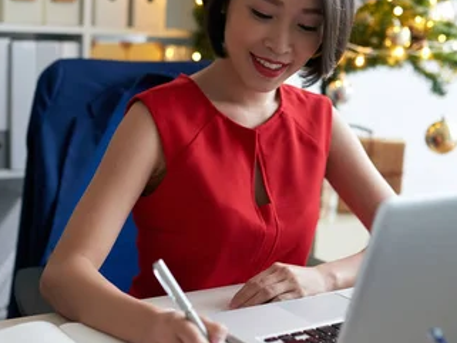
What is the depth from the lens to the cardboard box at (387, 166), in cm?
260.4
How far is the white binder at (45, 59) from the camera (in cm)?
244.3
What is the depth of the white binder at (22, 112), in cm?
241.6
